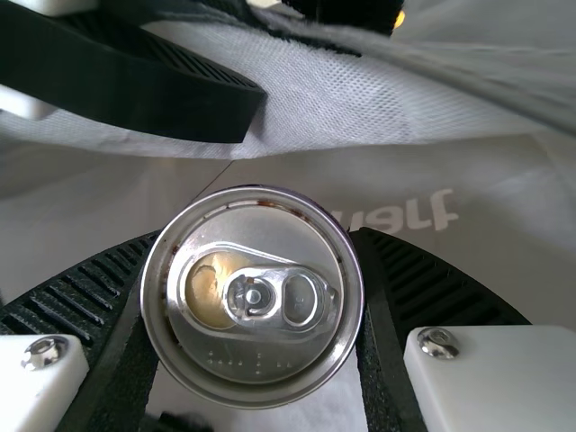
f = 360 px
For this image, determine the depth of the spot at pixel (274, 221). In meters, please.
About 0.090 meters
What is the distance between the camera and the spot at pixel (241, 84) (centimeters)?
About 12.9 centimeters
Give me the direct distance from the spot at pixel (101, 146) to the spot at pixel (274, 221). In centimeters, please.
About 10.4 centimeters
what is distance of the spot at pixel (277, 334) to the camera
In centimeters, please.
About 8.5 centimeters
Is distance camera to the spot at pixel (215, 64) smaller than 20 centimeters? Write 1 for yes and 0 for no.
1
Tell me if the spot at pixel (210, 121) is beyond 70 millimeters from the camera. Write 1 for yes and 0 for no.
1
